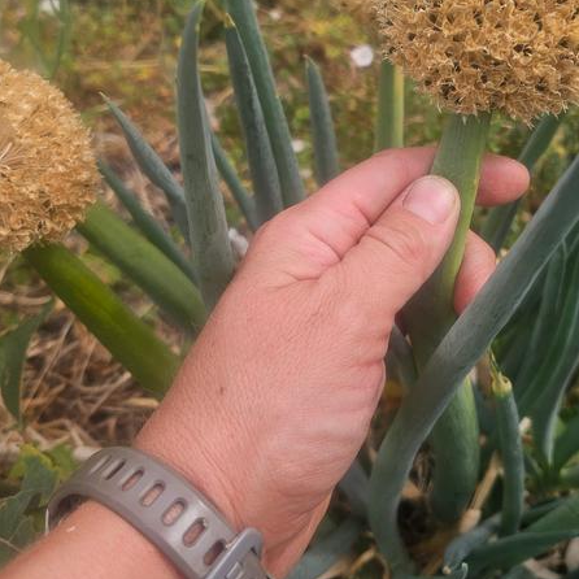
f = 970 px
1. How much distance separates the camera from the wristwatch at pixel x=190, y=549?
In camera coordinates, the wristwatch at pixel x=190, y=549 has a depth of 25.3 centimetres.
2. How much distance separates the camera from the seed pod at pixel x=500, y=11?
In camera coordinates, the seed pod at pixel x=500, y=11 has a depth of 24.7 centimetres.
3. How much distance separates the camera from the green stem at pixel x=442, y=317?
In camera coordinates, the green stem at pixel x=442, y=317 has a depth of 30.4 centimetres.
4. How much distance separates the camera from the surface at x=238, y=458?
In camera coordinates, the surface at x=238, y=458 has a depth of 26.8 centimetres.
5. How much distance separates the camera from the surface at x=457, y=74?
In camera coordinates, the surface at x=457, y=74 has a depth of 24.8 centimetres.
